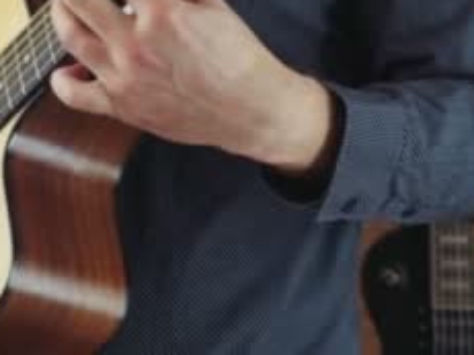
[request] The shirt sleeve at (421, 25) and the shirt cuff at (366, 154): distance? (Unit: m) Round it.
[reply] 0.2 meters.
